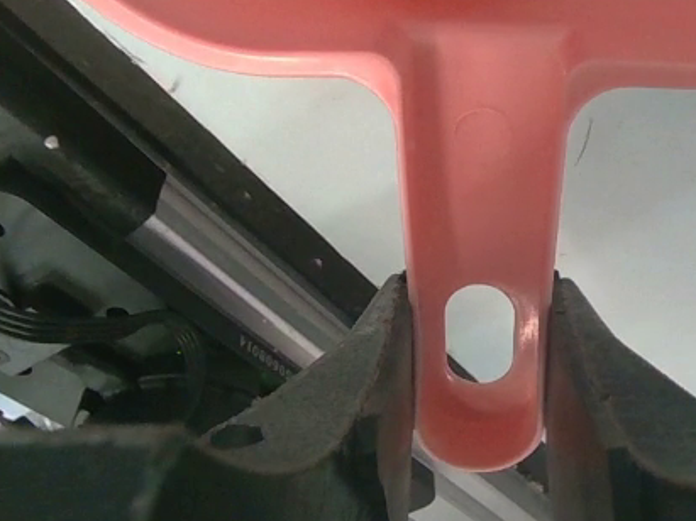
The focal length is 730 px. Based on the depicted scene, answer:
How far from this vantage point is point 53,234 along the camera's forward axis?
0.21 meters

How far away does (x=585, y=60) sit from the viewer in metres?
0.10

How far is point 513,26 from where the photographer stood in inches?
4.22

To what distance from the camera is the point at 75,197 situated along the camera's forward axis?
0.687 feet

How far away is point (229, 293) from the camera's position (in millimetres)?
233

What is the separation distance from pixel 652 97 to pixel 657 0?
0.07m

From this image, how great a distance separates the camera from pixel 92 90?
20.2 cm

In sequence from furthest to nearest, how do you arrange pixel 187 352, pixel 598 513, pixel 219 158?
pixel 187 352, pixel 219 158, pixel 598 513

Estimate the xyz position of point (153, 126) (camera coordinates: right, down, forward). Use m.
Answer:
(-0.052, -0.037, 0.211)

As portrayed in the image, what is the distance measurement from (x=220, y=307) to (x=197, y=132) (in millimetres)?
57

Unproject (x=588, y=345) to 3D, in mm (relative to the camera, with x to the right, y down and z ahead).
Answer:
(35, 13, 103)

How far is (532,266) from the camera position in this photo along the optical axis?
12.3 cm

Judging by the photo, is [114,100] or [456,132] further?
[114,100]

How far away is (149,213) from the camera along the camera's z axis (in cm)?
21.3

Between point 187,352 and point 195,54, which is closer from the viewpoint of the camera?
point 195,54

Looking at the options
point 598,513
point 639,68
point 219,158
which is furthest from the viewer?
point 219,158

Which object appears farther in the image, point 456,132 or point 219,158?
point 219,158

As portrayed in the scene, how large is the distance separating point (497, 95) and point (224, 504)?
0.08m

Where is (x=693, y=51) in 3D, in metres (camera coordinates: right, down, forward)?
(0.052, -0.032, 0.102)

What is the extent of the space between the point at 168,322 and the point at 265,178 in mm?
61

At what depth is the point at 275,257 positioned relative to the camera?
9.56 inches

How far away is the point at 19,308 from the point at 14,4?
90 mm
